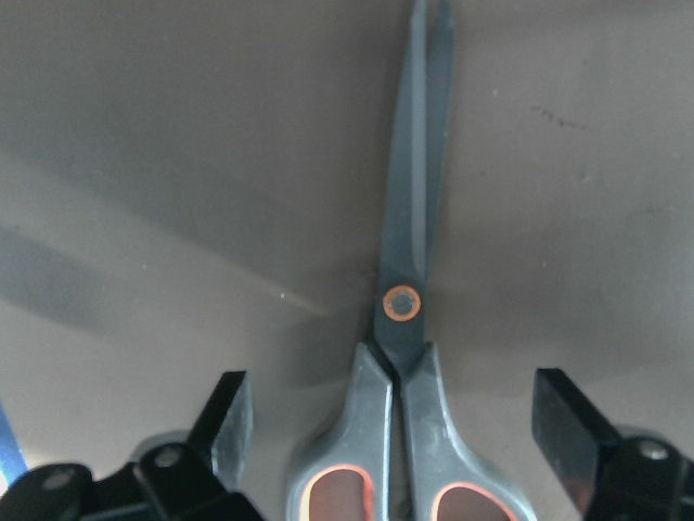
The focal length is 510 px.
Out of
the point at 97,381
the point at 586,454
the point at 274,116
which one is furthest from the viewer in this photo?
the point at 97,381

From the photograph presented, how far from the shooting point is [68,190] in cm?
14.3

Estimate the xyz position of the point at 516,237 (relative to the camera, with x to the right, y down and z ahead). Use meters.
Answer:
(0.046, -0.006, 0.146)

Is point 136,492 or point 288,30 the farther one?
point 288,30

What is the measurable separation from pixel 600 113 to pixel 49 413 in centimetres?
18.8

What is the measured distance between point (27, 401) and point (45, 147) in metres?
0.081

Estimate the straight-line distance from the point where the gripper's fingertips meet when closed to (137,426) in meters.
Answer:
0.083

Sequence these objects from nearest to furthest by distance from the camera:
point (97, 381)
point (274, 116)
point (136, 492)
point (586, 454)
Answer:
point (136, 492)
point (586, 454)
point (274, 116)
point (97, 381)

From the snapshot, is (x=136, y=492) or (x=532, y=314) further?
(x=532, y=314)

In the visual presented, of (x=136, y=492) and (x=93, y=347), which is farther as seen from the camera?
(x=93, y=347)

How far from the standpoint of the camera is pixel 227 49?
13.3 cm

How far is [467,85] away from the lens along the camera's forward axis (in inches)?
5.31

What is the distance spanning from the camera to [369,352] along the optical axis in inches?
5.90

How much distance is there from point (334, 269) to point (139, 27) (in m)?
0.082

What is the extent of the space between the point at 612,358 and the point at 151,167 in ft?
0.486

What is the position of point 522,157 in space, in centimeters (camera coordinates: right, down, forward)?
(4.6, -2.8, 14.0)

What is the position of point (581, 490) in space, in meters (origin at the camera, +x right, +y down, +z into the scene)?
(0.051, 0.052, 0.114)

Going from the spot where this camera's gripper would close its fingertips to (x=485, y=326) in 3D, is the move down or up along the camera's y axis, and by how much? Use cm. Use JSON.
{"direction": "up", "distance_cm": 1.8}

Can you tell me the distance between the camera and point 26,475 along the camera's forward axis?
92mm

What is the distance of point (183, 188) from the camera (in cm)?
14.2

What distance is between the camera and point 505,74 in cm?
13.4

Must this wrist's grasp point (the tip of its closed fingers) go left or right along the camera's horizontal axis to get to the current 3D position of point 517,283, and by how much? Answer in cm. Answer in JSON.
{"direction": "right", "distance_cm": 3.6}

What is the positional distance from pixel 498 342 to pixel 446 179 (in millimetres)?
53

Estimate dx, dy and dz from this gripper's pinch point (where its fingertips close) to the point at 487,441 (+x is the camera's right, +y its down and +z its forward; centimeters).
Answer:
(3.1, 2.0, 0.5)

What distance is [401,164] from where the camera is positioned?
13.7cm

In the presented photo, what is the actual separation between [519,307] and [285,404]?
0.258 ft

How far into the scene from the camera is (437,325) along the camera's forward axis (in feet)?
0.503
